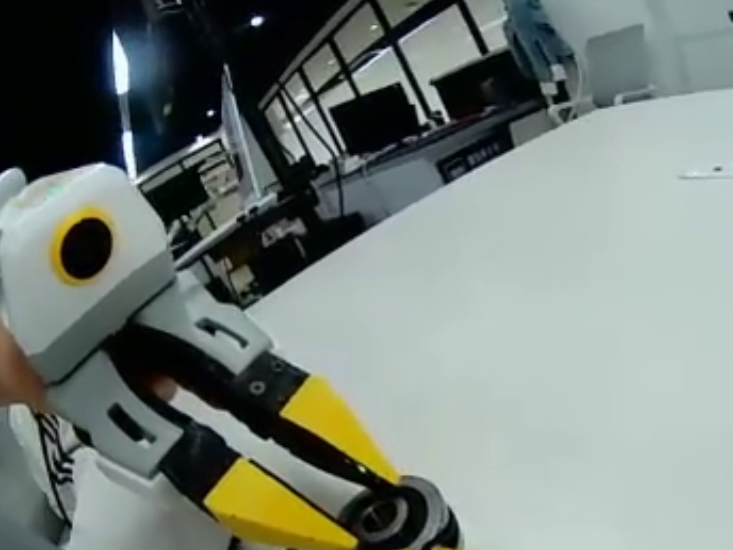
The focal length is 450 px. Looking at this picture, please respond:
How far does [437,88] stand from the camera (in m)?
3.218

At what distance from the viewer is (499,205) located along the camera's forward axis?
49.5 centimetres

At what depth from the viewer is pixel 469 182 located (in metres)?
0.701

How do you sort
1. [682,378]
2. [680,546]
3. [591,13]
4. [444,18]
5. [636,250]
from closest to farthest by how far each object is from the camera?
[680,546] < [682,378] < [636,250] < [591,13] < [444,18]

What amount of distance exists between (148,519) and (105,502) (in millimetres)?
92

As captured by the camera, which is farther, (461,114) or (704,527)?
(461,114)

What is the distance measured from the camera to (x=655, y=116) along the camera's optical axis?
0.617m

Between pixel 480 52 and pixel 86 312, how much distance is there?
3.865m

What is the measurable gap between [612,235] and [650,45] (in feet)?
6.994

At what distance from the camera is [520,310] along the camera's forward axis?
0.836 ft

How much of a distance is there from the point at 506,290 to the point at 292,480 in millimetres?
178

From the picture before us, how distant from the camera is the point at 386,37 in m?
3.976

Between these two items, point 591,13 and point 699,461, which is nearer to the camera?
point 699,461

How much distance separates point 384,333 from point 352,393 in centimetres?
6.7

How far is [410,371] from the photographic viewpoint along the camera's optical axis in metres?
0.250

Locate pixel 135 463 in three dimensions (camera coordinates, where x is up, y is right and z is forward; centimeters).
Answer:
(-5.8, -7.7, 12.4)

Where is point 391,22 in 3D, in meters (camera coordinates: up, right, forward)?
(2.433, 0.177, 3.853)

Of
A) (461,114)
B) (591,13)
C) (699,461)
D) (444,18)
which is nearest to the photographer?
(699,461)

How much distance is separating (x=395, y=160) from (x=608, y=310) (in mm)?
2071

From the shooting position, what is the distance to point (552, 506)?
123 millimetres

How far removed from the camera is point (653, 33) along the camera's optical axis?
5.354 ft

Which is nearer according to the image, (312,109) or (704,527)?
(704,527)

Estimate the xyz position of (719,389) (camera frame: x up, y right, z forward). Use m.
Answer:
(-0.037, 0.128, 0.124)
